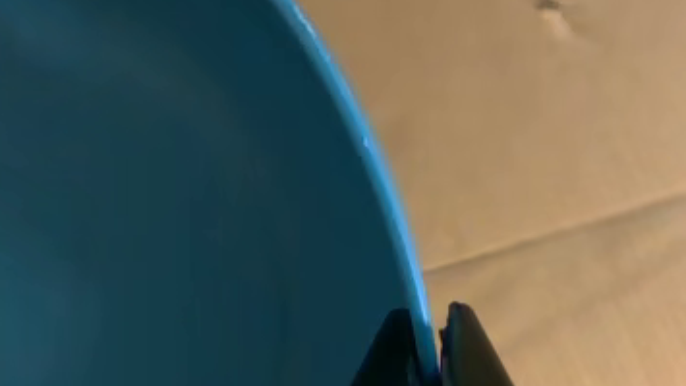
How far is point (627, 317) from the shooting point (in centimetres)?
34.5

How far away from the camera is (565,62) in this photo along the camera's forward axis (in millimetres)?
299

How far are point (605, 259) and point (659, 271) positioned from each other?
0.03 m

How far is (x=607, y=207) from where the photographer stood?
0.32 meters

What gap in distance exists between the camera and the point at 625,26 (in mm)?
284

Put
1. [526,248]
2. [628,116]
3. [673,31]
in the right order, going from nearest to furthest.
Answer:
1. [673,31]
2. [628,116]
3. [526,248]

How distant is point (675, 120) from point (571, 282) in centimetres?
10.8

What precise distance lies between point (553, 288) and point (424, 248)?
7.7 centimetres

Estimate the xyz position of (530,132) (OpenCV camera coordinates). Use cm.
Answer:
(9.8, -3.2, 31.9)

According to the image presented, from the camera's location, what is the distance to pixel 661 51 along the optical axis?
0.28 m

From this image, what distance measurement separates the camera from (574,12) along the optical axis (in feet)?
0.95

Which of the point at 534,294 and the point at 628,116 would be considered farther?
the point at 534,294

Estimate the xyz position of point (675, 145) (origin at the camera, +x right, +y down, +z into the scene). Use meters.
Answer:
(0.168, -0.023, 0.298)

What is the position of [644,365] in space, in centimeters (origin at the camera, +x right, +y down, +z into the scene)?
(17.4, 10.0, 35.5)

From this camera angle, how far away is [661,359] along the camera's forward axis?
350 mm

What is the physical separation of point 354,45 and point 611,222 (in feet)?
0.55

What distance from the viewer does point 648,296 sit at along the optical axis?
13.22 inches

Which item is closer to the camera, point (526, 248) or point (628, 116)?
point (628, 116)

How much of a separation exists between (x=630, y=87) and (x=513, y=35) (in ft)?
0.21

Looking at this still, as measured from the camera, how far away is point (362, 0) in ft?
1.05

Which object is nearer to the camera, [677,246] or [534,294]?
[677,246]

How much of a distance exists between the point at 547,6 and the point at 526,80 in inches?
1.51

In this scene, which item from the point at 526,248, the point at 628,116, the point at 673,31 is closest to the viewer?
the point at 673,31
